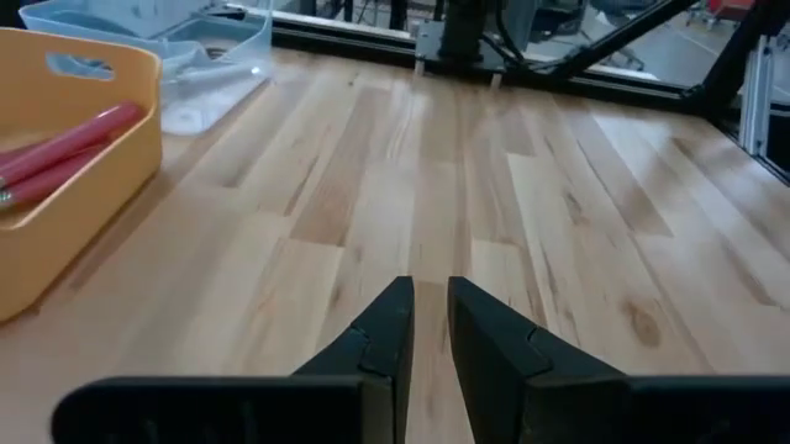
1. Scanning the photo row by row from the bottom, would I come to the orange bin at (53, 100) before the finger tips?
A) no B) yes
A) no
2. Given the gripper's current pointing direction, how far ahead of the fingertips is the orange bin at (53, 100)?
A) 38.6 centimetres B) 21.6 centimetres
B) 21.6 centimetres
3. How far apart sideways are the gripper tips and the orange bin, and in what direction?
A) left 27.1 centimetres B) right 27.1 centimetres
A) left 27.1 centimetres
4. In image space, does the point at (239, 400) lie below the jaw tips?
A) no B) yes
B) yes
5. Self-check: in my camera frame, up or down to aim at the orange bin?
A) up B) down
A) up
